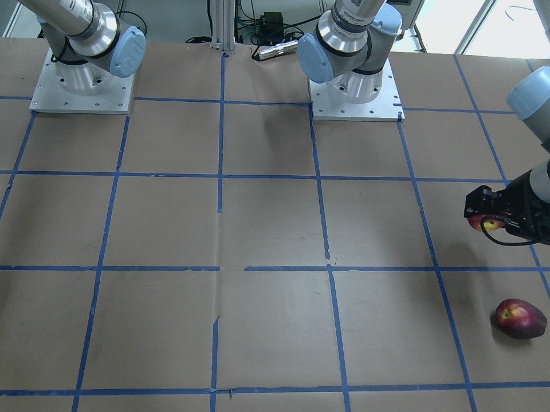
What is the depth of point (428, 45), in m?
2.24
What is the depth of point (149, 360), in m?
0.75
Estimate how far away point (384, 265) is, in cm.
87.3
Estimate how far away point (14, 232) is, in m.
0.87
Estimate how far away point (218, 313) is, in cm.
80.3
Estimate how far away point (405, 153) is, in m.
1.04
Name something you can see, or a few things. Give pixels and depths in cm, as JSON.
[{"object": "dark red apple", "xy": [521, 319], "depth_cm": 76.1}, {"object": "black power adapter", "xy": [271, 22], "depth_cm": 223.3}, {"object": "aluminium frame post", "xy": [223, 11], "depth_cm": 108.6}]
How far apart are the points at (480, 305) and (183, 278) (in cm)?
62.8
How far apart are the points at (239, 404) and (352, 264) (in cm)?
36.7
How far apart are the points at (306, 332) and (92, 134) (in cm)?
71.1
